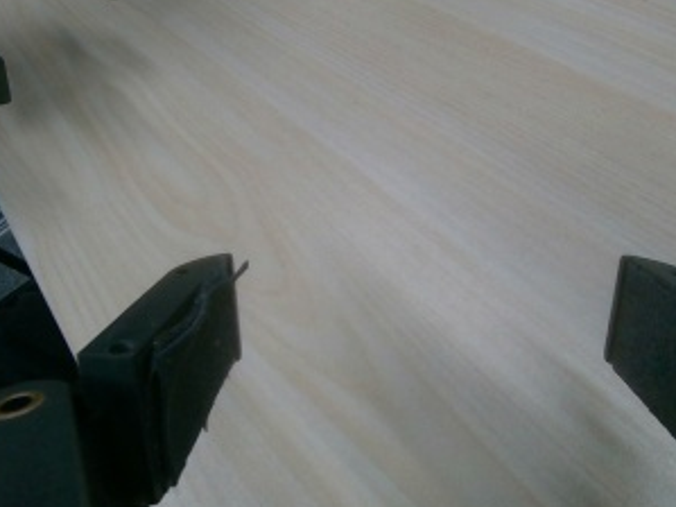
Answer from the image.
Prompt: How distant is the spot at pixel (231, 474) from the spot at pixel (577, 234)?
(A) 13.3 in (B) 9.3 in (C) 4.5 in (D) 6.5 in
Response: C

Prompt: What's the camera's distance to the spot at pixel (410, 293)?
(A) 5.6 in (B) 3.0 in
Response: A

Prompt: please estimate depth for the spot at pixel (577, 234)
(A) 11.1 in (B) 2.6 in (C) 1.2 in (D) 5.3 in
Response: D

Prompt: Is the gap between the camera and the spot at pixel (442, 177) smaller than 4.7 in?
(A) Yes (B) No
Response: B

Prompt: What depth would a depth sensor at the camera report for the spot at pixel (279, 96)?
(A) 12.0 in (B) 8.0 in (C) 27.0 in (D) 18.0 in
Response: B

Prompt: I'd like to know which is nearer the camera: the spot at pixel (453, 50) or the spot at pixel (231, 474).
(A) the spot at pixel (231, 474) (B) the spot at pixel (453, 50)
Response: A

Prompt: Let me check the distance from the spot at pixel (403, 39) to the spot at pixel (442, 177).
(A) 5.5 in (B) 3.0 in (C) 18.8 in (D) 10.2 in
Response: B

